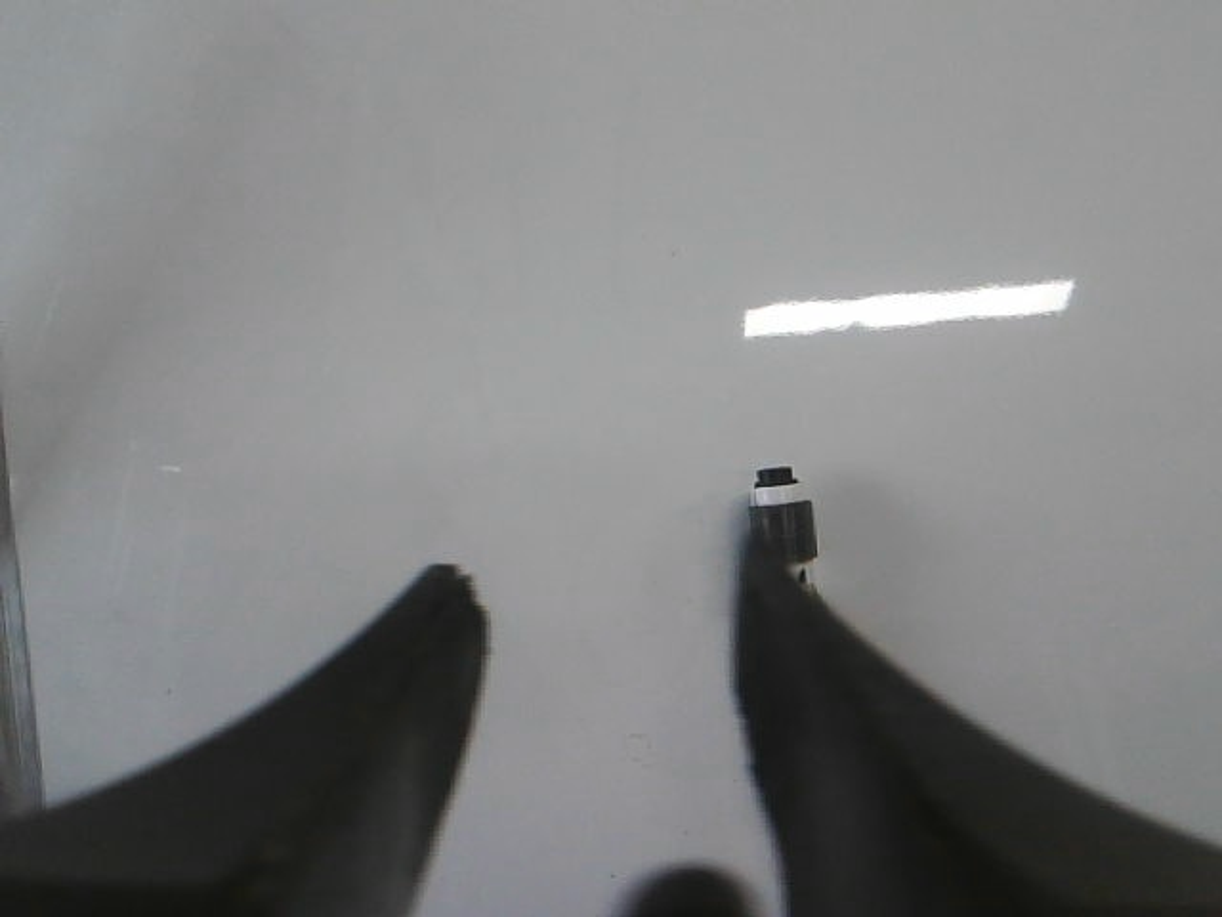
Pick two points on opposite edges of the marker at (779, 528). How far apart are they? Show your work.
Real span ≈ 2.2 cm
Opposite edges: (753, 532), (814, 524)
Apparent span = √((814 - 753)² + (532 - 524)²) = 62 px
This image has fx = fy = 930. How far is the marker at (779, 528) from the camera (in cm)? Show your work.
Depth = focal length · real span / apparent span = 930 · 2.2 / 62 = 33.0 cm
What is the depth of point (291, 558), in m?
0.37
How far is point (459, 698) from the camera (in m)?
0.11
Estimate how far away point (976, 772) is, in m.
0.07
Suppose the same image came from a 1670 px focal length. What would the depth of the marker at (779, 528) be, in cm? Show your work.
Depth = focal length · real span / apparent span = 1670 · 2.2 / 62 = 59.3 cm
